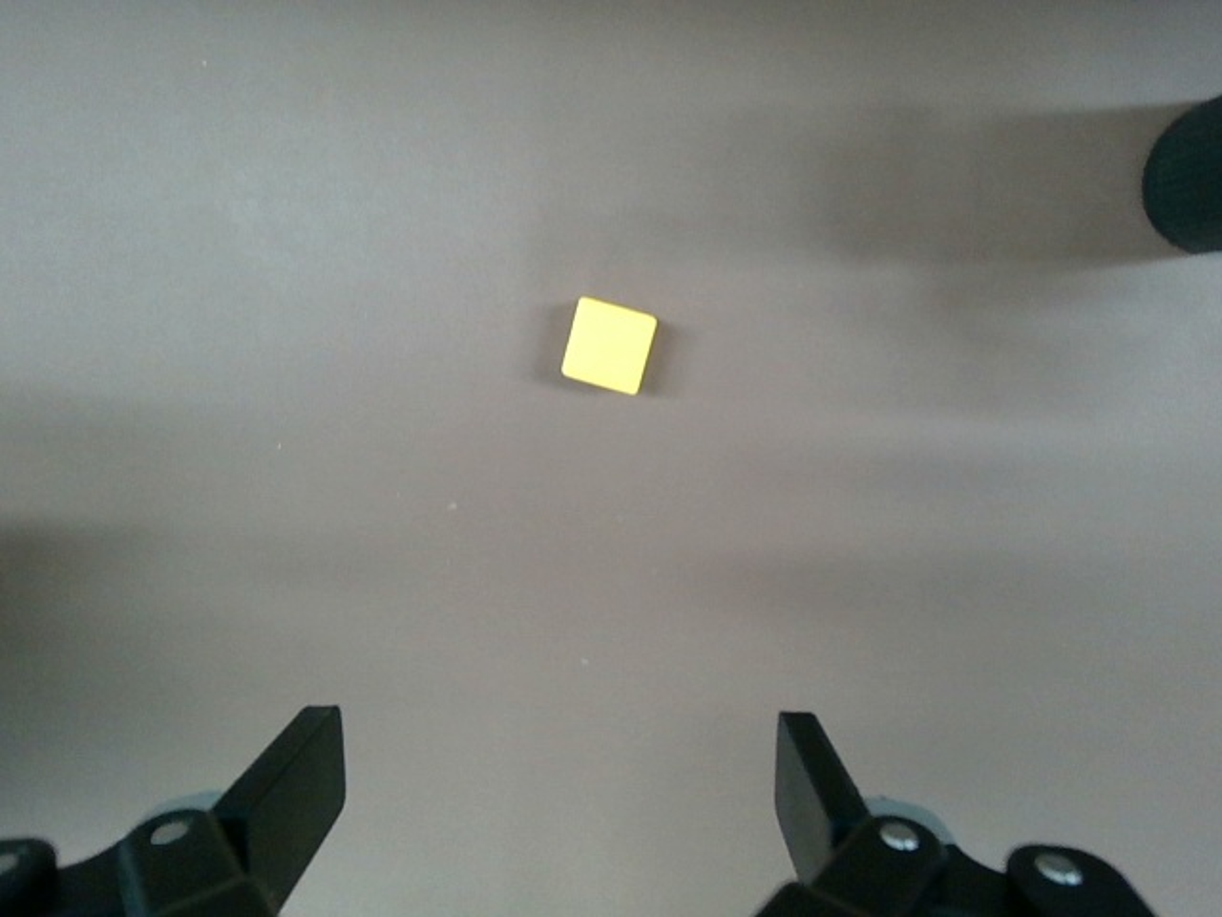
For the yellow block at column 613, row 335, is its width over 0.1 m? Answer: No.
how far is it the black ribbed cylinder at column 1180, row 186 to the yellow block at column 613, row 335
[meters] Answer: 0.352
